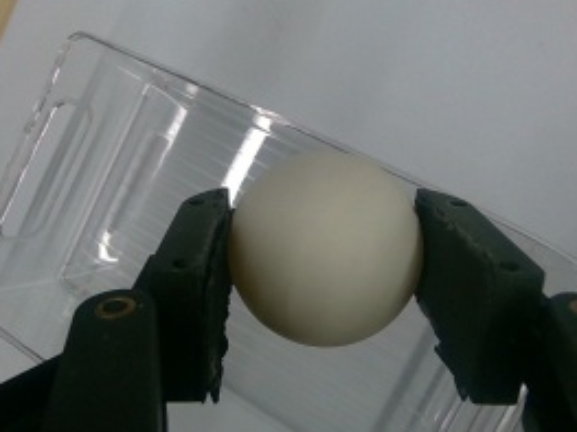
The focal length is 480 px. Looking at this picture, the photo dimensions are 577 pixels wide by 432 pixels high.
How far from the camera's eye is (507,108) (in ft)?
0.84

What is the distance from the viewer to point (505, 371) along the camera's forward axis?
68mm

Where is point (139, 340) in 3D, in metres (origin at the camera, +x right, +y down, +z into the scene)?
(-0.020, 0.017, 0.063)

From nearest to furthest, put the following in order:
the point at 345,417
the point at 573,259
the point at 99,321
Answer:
the point at 99,321 → the point at 573,259 → the point at 345,417

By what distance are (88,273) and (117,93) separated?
12.2 centimetres

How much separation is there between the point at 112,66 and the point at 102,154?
6.0cm

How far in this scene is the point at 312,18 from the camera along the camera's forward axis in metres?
0.28

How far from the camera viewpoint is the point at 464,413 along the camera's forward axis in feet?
0.85

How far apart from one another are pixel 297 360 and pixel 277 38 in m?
0.19

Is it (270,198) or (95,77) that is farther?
(95,77)

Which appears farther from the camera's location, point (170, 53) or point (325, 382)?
point (170, 53)

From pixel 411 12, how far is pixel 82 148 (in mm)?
227

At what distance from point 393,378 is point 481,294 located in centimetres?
22.0

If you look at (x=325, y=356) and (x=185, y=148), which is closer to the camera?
(x=325, y=356)

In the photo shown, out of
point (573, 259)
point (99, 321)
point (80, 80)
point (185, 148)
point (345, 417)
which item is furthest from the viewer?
point (80, 80)

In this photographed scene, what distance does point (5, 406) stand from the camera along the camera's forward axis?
61mm

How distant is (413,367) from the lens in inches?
10.48

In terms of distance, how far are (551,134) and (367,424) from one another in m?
0.19

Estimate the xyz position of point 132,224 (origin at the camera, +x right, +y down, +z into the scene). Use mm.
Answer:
(-101, 6, 307)

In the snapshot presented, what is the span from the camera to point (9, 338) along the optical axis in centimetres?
32.7

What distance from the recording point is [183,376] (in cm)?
7.3

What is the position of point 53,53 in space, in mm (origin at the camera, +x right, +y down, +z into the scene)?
(-166, -115, 326)

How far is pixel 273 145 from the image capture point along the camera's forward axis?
11.25 inches
